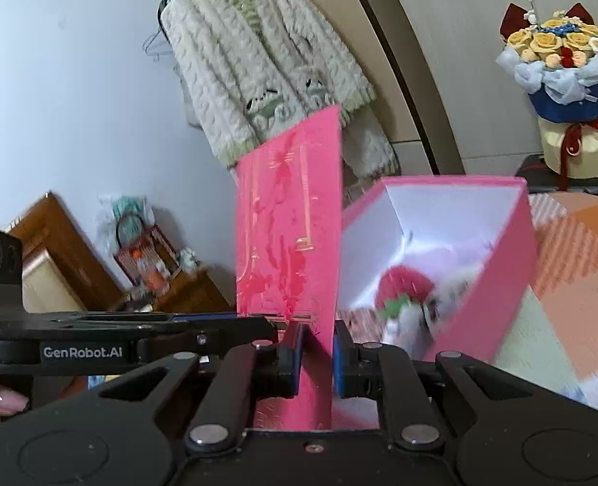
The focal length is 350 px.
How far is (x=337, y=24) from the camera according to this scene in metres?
1.052

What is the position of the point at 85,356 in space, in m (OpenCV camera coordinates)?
(-0.081, 0.042, 0.113)

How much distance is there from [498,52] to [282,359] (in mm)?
958

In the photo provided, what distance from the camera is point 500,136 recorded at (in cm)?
86.4

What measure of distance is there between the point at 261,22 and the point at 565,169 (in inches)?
36.05

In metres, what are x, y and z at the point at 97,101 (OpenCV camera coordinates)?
(-0.838, -0.585, 1.228)

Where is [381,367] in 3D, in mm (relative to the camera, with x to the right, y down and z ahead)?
(21, 32, 86)

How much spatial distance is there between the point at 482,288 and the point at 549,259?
0.597 ft

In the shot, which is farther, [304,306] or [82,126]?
[82,126]

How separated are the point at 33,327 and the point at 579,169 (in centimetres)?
87.0

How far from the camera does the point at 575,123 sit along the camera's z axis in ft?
1.751

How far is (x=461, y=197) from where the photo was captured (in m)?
0.381

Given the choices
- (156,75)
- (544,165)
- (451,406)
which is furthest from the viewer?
(156,75)

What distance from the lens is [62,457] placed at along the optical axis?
0.042m

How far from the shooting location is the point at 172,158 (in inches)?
57.13

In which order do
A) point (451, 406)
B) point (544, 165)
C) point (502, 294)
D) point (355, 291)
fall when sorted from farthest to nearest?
point (544, 165) > point (355, 291) > point (502, 294) > point (451, 406)

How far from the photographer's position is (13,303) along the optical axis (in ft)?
0.558

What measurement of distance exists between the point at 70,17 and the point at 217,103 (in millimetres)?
1003

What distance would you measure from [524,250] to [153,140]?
1.442 metres

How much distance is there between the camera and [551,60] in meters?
0.458

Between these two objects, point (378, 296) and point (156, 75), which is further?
point (156, 75)

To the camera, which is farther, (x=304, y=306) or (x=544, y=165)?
(x=544, y=165)

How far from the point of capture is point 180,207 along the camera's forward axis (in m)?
1.500
